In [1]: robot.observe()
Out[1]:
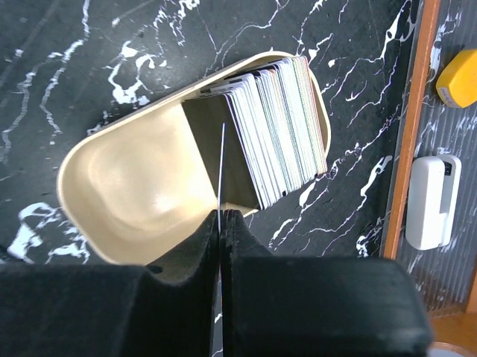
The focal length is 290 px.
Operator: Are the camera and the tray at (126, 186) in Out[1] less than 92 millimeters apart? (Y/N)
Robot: N
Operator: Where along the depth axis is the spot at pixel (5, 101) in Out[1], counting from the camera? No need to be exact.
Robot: I'd estimate 189 millimeters.
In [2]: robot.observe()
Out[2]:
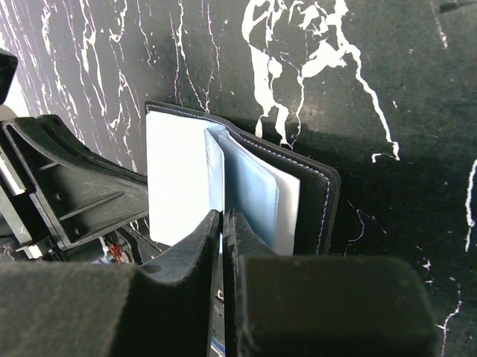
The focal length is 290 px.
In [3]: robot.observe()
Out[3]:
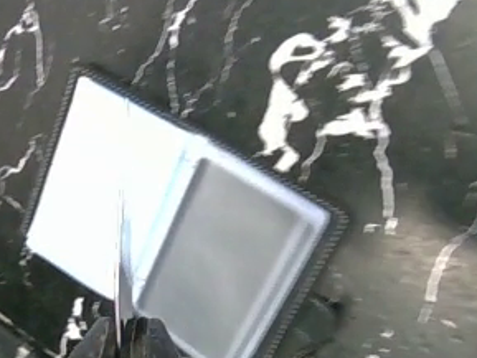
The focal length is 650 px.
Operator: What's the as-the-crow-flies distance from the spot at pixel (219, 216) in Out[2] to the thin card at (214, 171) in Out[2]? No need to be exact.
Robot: roughly 34 millimeters
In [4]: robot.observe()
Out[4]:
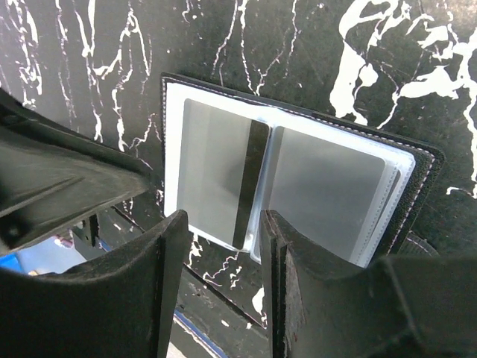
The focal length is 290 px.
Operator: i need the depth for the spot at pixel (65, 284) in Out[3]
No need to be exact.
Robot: 353 millimeters.
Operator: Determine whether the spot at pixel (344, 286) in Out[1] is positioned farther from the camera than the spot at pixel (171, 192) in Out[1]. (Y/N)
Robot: N
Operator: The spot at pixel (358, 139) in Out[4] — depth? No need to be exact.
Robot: Close to 127 millimeters.
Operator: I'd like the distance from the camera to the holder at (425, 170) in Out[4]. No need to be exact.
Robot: Its depth is about 116 millimeters.
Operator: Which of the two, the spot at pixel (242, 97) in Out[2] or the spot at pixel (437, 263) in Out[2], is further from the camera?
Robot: The spot at pixel (242, 97) in Out[2] is deeper.
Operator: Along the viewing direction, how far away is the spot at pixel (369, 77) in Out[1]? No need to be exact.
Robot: 274 millimeters or so.
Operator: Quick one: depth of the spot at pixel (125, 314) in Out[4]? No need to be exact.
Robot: 65 millimeters.
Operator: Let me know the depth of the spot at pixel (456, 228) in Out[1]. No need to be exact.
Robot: That's 375 millimeters.
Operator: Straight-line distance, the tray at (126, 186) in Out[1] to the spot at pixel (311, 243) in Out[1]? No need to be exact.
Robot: roughly 191 millimeters
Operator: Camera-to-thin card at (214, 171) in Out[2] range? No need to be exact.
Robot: Somewhere near 172 millimeters.
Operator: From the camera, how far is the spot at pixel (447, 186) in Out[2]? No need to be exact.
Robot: 99 millimeters.
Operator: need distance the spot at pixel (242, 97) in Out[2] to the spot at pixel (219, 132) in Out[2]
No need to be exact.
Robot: Around 26 millimeters.
